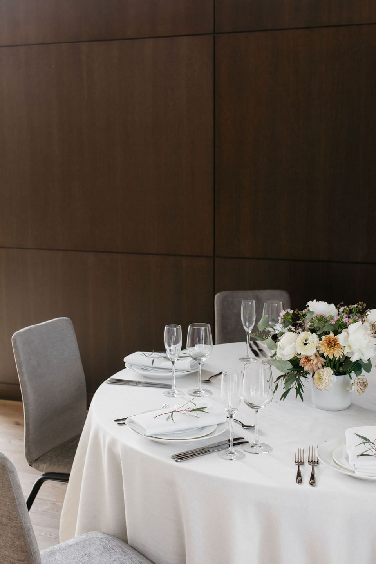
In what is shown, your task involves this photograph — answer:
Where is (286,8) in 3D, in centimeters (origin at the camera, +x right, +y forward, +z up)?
(59, 337, 164)

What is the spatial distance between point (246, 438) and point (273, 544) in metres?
0.30

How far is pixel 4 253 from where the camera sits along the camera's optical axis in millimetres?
4195

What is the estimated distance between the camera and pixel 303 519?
4.07 ft

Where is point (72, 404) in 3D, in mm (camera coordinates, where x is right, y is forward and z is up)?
(-503, 2443, -530)

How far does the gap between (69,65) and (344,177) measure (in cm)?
201

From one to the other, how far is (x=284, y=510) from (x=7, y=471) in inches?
23.8

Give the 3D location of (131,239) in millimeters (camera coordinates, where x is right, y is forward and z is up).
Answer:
(-388, 3857, 289)

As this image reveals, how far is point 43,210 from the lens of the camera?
159 inches

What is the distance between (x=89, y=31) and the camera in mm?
3781

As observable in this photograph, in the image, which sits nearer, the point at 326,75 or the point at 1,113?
the point at 326,75

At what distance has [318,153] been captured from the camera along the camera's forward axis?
341 cm

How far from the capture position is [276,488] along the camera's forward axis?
1256 mm

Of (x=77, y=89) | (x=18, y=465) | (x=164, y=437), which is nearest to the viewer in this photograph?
(x=164, y=437)

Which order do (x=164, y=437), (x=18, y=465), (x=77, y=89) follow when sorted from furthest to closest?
(x=77, y=89) → (x=18, y=465) → (x=164, y=437)

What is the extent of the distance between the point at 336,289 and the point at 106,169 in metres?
1.73

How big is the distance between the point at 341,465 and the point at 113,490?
24.4 inches

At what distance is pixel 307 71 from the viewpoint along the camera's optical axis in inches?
133

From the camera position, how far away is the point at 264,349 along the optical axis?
7.83ft

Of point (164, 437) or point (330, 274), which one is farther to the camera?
point (330, 274)

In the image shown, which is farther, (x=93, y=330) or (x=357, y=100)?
(x=93, y=330)

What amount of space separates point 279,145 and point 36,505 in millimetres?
2458

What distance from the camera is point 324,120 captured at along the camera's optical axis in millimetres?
3377
